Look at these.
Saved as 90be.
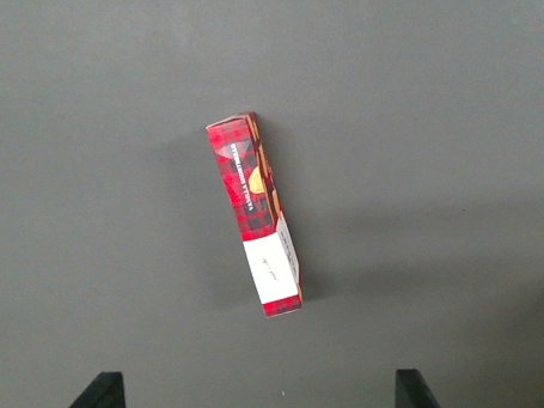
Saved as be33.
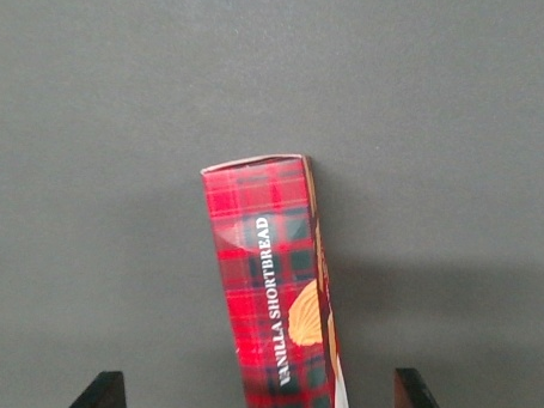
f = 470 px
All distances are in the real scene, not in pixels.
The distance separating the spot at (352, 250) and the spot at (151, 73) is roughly 16 centimeters.
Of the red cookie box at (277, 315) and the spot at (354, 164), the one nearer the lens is the red cookie box at (277, 315).
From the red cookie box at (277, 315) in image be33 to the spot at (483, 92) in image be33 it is 18 centimeters.
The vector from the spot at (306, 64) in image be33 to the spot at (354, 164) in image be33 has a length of 7 centimeters.
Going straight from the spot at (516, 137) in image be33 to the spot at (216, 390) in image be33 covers 24 centimeters.
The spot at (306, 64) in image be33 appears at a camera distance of 27 centimeters.
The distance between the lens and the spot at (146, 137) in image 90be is 56 centimeters.
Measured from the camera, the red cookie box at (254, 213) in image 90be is 48 centimeters away.
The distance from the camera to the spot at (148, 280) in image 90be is 61 centimeters.
